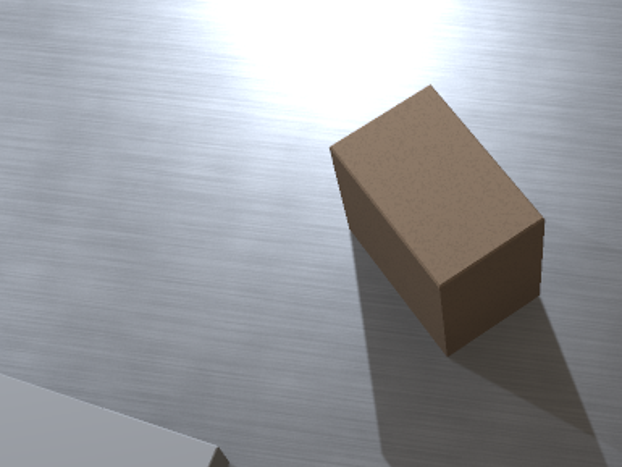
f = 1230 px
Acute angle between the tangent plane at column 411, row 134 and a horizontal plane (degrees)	0
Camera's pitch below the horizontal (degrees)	62
